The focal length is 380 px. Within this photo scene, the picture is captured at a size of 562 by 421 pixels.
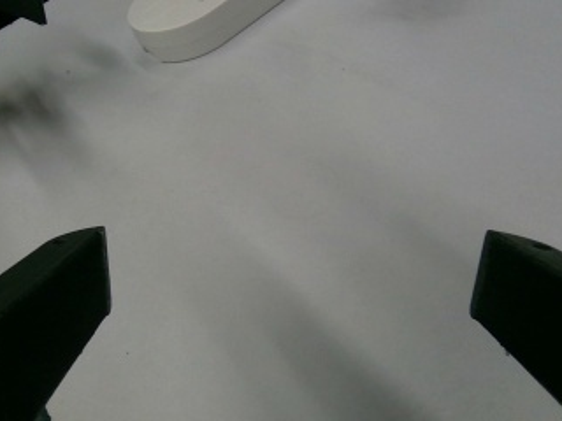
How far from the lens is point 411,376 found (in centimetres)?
15.2

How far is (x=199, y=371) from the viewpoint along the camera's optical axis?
0.170 meters

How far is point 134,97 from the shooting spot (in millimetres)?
302

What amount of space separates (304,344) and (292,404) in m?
0.024

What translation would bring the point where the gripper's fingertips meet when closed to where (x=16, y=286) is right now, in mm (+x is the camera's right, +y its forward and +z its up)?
(-45, -51, -7)

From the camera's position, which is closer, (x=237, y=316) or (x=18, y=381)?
(x=18, y=381)

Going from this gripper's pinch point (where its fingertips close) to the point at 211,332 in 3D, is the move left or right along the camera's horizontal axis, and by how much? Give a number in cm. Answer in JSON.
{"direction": "left", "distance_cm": 3.3}

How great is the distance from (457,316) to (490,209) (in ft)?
0.182

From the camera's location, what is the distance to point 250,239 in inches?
8.01

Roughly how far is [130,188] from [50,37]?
284 mm

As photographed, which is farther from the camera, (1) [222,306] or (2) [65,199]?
(2) [65,199]

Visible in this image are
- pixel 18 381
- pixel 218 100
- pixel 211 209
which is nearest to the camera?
pixel 18 381

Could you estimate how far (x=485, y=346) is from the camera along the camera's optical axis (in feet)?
0.502

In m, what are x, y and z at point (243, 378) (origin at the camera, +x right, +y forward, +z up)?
(-0.017, 0.164, -0.073)

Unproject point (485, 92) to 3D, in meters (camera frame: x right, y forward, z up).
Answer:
(0.115, 0.224, 0.067)

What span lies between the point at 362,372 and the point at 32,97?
36.7 cm

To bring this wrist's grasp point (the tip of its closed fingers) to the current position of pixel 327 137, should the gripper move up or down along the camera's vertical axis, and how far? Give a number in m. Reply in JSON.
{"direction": "up", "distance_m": 0.050}

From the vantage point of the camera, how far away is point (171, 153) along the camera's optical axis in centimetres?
25.5

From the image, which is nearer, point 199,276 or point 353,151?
point 199,276

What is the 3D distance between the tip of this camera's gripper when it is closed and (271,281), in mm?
80

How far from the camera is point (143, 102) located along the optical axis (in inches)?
11.59

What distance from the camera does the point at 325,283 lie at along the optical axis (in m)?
0.181

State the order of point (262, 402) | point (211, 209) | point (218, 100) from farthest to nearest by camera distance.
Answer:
point (218, 100), point (211, 209), point (262, 402)

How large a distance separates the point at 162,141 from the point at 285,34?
5.16 inches

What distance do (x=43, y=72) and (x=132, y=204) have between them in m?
0.231

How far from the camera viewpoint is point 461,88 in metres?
0.229

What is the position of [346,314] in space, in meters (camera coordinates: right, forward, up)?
(0.029, 0.171, -0.046)
